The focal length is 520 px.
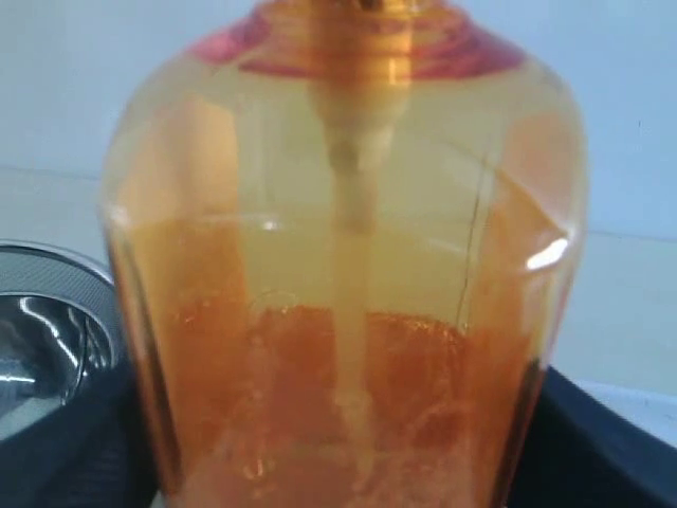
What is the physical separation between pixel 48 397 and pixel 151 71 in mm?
326

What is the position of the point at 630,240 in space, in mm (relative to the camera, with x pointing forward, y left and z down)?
(455, -254, 8)

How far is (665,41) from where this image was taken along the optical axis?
37.8 cm

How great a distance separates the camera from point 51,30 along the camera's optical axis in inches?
18.33

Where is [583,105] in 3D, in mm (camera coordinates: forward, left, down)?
(411, -193, -99)

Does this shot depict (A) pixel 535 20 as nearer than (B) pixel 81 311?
No

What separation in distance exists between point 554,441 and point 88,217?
1.518 feet

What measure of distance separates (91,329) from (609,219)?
41.4cm

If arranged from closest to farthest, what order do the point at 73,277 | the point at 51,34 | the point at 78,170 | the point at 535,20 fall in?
the point at 73,277, the point at 535,20, the point at 51,34, the point at 78,170

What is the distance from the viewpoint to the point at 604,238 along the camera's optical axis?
1.501 feet

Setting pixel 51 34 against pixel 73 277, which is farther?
pixel 51 34

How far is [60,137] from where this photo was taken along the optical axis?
1.706 feet

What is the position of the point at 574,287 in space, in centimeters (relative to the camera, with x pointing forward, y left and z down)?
(39.2, -17.8, 4.1)

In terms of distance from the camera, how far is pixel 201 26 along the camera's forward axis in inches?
17.28

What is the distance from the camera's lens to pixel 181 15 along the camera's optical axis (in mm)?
438

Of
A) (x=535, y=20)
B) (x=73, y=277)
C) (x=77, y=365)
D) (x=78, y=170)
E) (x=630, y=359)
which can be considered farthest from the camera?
(x=78, y=170)

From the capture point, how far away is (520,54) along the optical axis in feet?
1.31

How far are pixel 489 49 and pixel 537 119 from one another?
66 millimetres

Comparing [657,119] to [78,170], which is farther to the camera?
[78,170]

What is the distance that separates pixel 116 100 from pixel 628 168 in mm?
452

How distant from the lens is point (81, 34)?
46.3cm

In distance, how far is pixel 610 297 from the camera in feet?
1.25

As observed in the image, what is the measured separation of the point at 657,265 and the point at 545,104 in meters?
0.16
